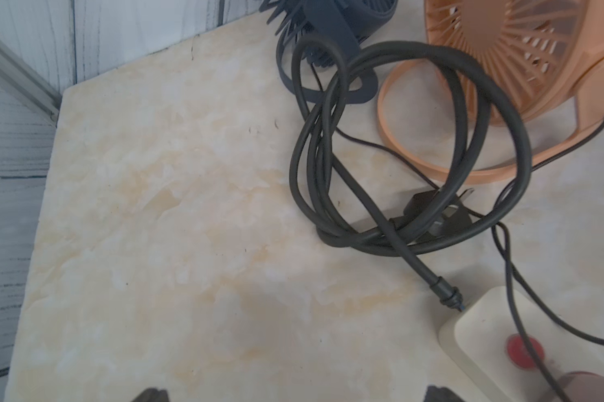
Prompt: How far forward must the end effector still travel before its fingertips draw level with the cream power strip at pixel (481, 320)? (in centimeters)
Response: Close to 5.7 centimeters.

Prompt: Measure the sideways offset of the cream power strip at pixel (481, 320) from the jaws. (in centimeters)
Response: About 10.9 centimeters to the right, I think.

